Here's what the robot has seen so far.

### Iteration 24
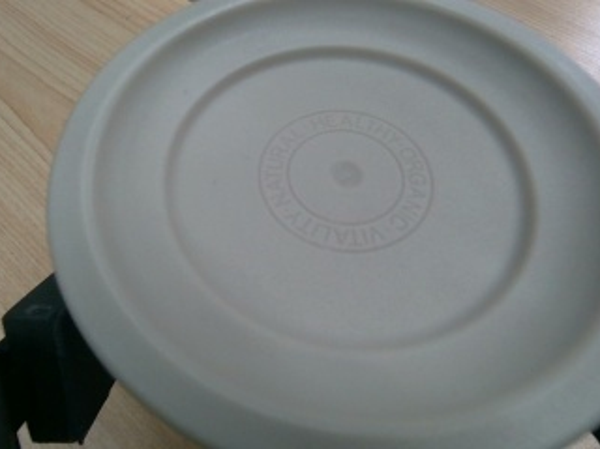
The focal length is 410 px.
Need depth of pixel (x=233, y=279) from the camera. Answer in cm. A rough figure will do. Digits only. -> 7
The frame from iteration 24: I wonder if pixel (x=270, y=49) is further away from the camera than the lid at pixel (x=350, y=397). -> Yes.

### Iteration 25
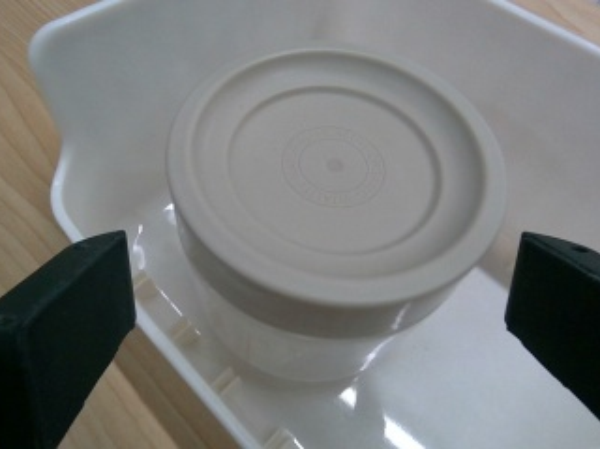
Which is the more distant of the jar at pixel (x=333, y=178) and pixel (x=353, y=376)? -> pixel (x=353, y=376)

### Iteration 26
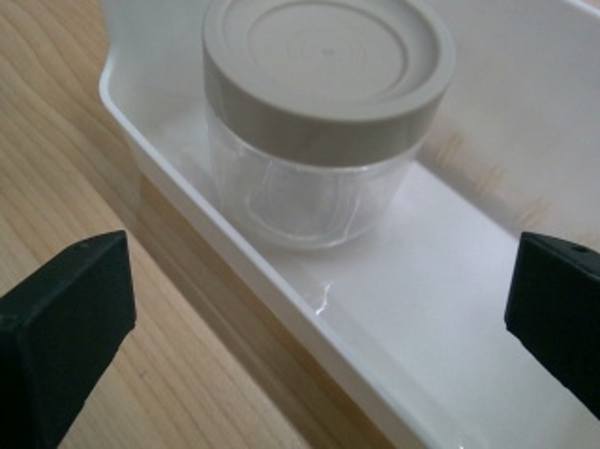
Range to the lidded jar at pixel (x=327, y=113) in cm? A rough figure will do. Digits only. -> 11
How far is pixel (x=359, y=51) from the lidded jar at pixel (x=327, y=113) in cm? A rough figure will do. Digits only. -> 4
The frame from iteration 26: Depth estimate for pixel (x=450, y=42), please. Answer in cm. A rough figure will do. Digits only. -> 13
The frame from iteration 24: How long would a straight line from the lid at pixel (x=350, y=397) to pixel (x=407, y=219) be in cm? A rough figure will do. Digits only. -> 3

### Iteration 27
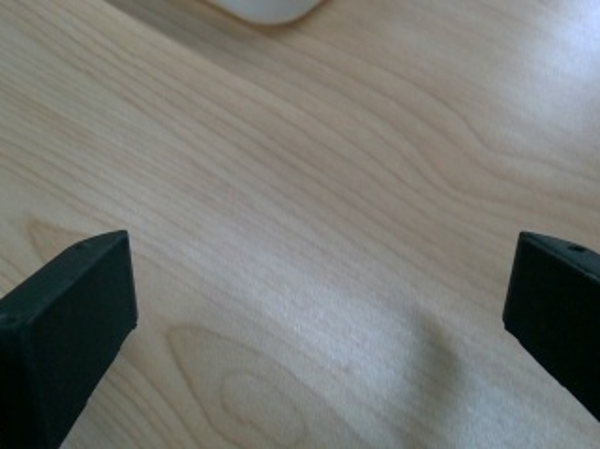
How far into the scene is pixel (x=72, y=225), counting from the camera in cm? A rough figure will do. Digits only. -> 12
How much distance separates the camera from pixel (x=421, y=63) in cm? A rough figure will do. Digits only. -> 18
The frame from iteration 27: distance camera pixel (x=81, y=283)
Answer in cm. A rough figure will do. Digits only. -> 7
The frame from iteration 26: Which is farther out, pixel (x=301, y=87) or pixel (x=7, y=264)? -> pixel (x=7, y=264)
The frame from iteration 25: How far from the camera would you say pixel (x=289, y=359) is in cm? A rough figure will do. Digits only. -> 15
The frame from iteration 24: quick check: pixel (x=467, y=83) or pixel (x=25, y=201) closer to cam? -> pixel (x=467, y=83)
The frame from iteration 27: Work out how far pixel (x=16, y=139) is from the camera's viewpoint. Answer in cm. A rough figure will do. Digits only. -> 14
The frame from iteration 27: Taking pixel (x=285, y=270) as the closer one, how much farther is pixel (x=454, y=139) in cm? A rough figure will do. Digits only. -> 3
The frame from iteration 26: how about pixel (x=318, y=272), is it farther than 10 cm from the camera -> Yes.
